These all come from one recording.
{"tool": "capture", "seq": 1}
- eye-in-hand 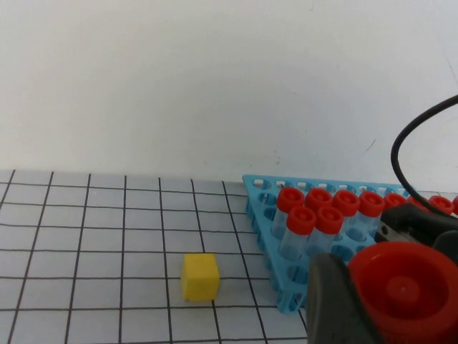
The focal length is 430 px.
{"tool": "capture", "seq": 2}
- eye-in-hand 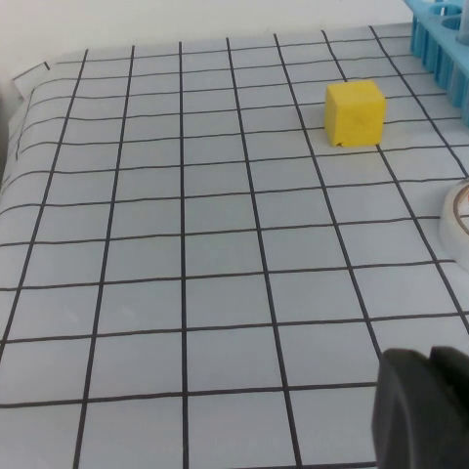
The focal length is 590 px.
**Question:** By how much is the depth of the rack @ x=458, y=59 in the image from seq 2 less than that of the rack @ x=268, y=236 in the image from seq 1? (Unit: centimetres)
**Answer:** 7.4 centimetres.

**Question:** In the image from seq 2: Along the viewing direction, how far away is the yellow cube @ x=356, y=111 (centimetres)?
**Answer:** 44.9 centimetres.

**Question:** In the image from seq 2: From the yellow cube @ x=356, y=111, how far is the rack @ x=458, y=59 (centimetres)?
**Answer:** 9.5 centimetres.

